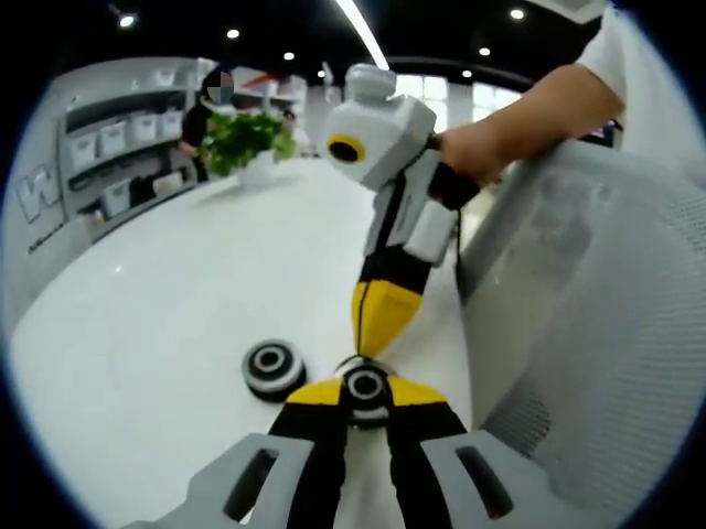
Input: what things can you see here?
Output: two grippers with yellow tips, a couple of round black and silver parts, a white table, a green plant, a grey mesh-like chair back, shelves with white bins, ceiling lights and people.
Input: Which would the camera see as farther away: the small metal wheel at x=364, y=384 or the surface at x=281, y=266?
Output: surface at x=281, y=266
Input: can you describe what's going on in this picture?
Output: a gripper with yellow-tipped jaws is holding a round black and silver part over a white table, while a person's arm holds another yellow-tipped gripper that reaches down to the same spot. a second round part sits on the table nearby. in the background there's a leafy green plant, a person in dark clothes and shelves with white bins.
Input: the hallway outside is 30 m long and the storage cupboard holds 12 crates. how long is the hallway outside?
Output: 30 m
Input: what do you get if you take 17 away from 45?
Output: taking 17 away from 45 leaves 28.
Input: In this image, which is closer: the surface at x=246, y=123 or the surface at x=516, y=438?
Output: surface at x=516, y=438
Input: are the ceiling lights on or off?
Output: they're on
